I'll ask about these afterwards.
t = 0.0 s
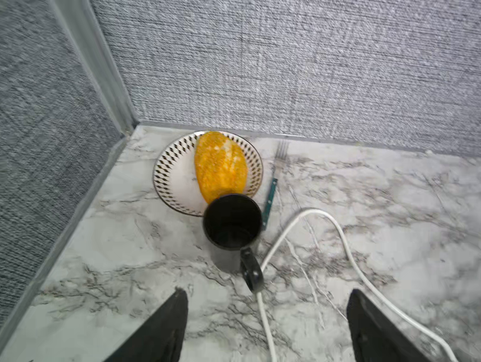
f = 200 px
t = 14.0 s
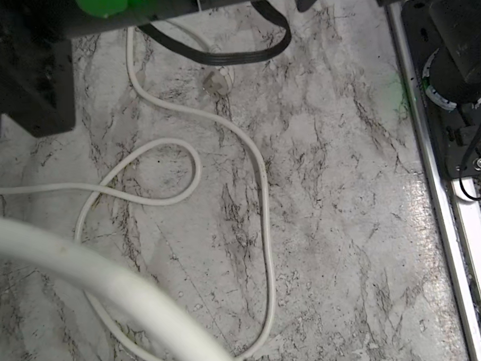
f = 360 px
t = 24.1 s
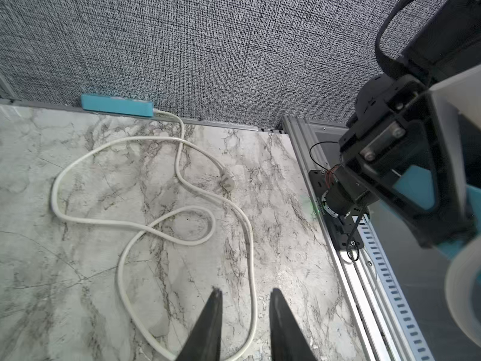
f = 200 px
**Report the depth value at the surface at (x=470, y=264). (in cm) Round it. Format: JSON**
{"result_cm": 8}

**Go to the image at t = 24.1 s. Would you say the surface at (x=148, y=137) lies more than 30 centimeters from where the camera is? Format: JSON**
{"result": true}

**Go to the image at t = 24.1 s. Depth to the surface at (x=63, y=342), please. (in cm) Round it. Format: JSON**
{"result_cm": 25}

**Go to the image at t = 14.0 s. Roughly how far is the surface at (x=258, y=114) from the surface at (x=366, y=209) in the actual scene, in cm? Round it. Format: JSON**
{"result_cm": 15}

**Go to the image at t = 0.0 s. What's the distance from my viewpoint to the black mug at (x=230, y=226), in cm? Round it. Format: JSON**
{"result_cm": 35}

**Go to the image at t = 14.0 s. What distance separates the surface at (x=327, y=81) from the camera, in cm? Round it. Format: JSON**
{"result_cm": 40}

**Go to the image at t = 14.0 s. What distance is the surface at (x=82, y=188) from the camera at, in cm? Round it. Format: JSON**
{"result_cm": 41}

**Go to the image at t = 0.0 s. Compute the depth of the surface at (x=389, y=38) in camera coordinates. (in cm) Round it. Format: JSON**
{"result_cm": 37}

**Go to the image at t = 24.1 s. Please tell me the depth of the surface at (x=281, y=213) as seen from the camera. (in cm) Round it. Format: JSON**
{"result_cm": 44}

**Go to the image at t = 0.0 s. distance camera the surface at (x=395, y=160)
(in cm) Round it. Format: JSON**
{"result_cm": 47}

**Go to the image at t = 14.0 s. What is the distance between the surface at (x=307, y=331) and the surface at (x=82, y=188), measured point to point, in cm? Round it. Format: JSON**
{"result_cm": 28}

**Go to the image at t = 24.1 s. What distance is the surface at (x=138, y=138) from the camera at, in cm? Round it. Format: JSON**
{"result_cm": 43}

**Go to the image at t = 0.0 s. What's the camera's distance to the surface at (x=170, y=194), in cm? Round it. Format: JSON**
{"result_cm": 38}

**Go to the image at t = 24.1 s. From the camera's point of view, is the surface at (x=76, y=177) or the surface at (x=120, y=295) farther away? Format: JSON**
{"result": "surface at (x=76, y=177)"}

